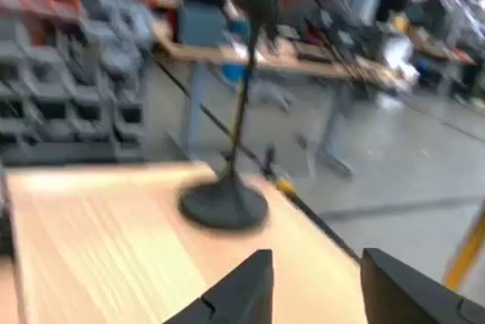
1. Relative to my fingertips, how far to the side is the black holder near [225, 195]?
Left 4.9 centimetres.
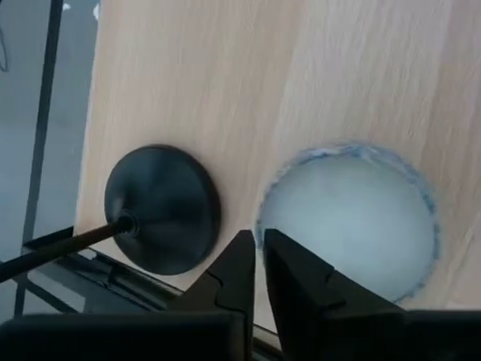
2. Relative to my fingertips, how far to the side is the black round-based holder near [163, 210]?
Left 4.0 centimetres.
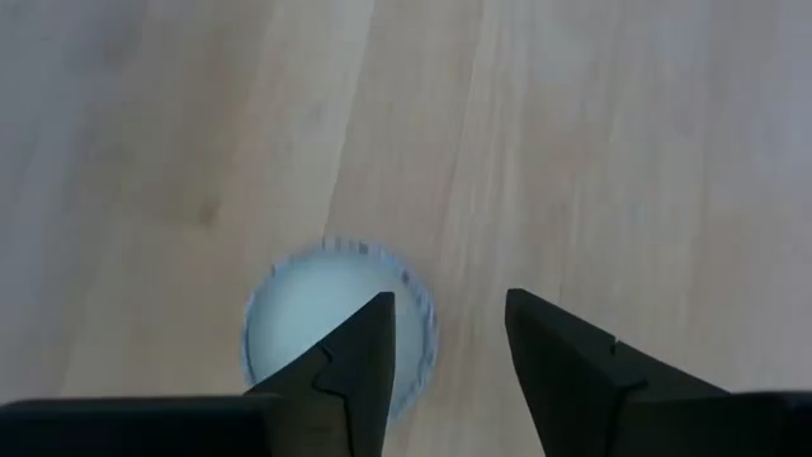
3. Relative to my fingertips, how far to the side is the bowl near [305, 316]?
Left 4.3 centimetres.
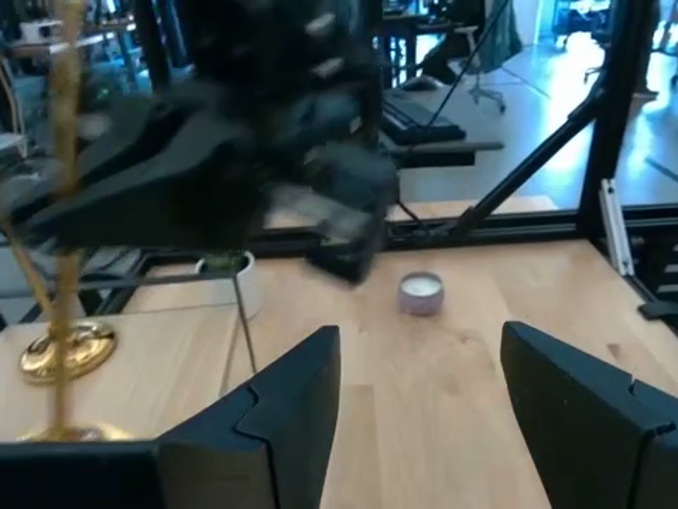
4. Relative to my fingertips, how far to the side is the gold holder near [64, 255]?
Left 11.8 centimetres.
